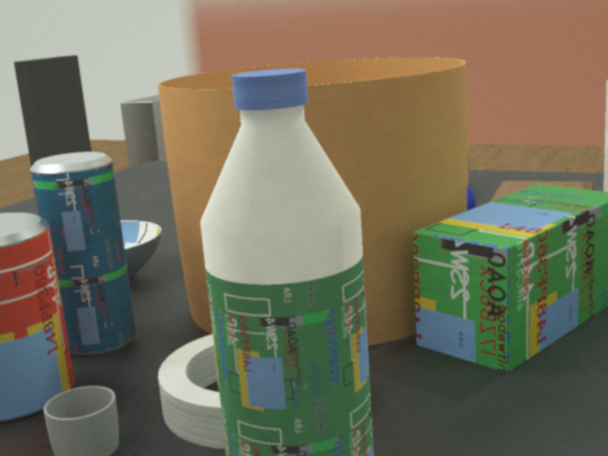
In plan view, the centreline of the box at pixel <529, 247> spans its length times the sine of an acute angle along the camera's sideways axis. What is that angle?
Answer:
47°
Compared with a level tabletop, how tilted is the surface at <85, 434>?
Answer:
89°
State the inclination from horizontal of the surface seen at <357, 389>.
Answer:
90°
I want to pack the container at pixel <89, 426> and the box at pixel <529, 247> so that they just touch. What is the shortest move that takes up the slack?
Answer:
8 inches
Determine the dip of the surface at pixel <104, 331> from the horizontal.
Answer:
90°
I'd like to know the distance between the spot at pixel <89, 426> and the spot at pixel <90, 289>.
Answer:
5 inches
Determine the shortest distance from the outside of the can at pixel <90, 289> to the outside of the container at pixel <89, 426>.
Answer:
4 inches
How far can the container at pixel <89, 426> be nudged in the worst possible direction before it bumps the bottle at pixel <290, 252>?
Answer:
3 inches
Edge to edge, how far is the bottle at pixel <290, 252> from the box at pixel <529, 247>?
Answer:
5 inches
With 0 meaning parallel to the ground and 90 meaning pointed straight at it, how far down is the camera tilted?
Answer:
15°
